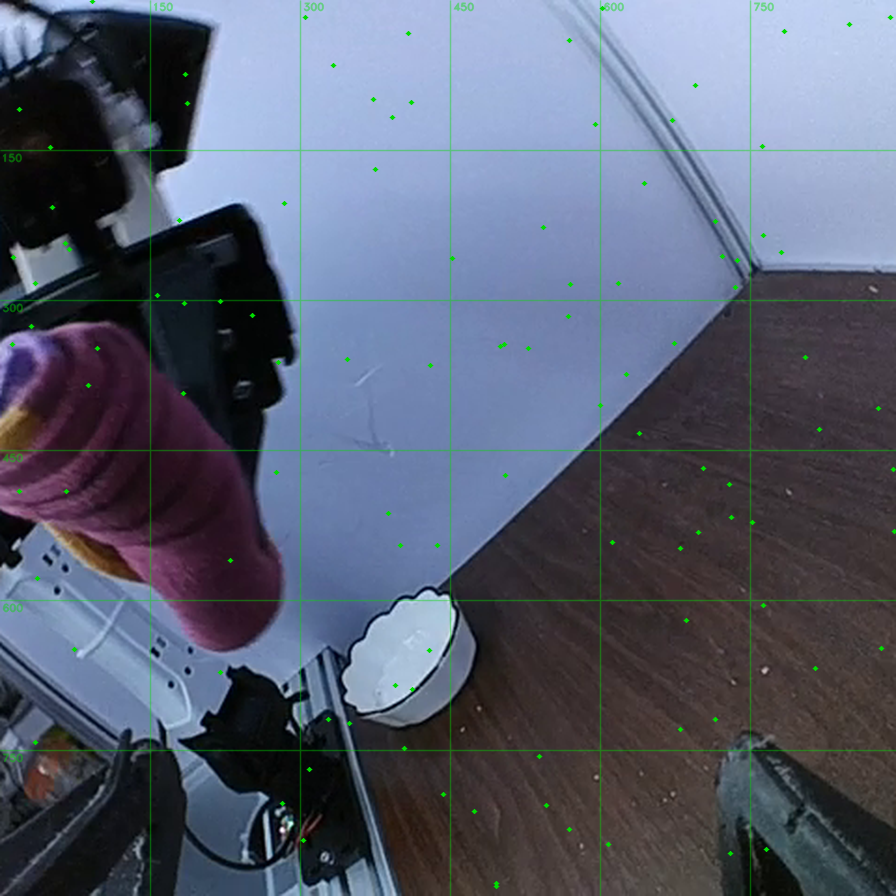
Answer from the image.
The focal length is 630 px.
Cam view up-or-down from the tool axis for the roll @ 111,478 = up
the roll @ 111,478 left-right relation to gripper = left
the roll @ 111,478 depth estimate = 96 millimetres
